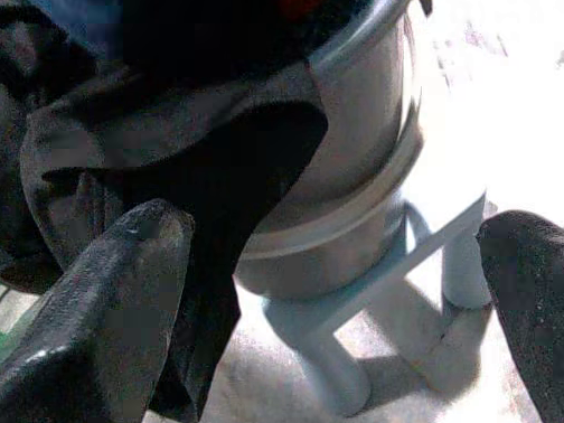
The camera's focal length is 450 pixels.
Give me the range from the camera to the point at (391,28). 23.6 centimeters.
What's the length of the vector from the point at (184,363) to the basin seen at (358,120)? 17.5 centimeters.
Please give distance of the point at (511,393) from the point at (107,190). 60.4 centimeters.
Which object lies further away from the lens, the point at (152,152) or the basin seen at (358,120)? The basin seen at (358,120).
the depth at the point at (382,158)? 34.3 centimeters.
